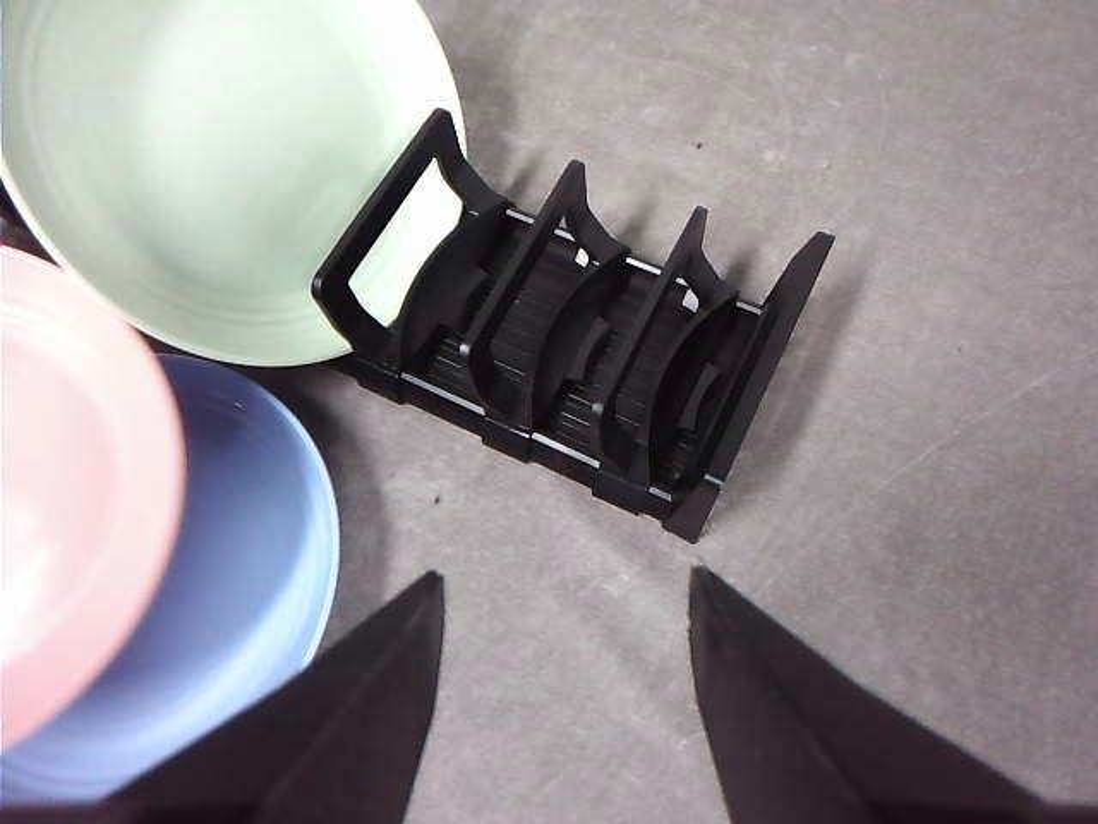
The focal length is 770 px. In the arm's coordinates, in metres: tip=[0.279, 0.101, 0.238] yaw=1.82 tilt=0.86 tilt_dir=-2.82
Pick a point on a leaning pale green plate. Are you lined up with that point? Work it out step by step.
Leaning pale green plate: pixel (208, 163)
Where the gripper would land if lowered vertically: (601, 732)
Error right in the image ≈ -0.162 m
Error up in the image ≈ 0.215 m
Image right, in the arm's axes = (cos(yaw), sin(yaw)) = (cos(1.82), sin(1.82)) = (-0.247, 0.969)
Image up, in the arm's axes = (-sin(yaw), cos(yaw)) = (-0.969, -0.247)
Move = error right × image right + error up × image up = -0.162 × (-0.247, 0.969) + 0.215 × (-0.969, -0.247) = (-0.168, -0.210) m
New position = tip + move = (0.279, 0.101) + (-0.168, -0.210) = (0.111, -0.109) m
Distance to move = √((-0.168)² + (-0.210)²) = 0.269 m
Lined up (within 0.02 m)? 0.269 ≥ 0.02, so no
